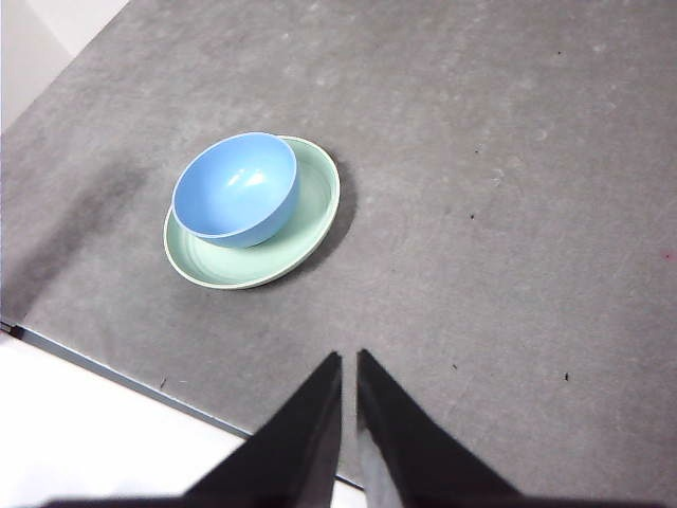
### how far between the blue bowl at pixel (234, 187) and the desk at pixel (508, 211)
In the real scene, the blue bowl at pixel (234, 187) and the desk at pixel (508, 211) are separated by 29.2 centimeters, point to point.

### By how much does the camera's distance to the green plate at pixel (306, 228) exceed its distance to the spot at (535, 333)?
Compared with the spot at (535, 333), the green plate at pixel (306, 228) is farther from the lens by 11.4 centimeters.

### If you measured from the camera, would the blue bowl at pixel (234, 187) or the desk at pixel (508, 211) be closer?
Comparing the blue bowl at pixel (234, 187) with the desk at pixel (508, 211), the nearer to the camera is the desk.

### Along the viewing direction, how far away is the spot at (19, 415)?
From the look of it, the spot at (19, 415) is 47.3 centimeters from the camera.

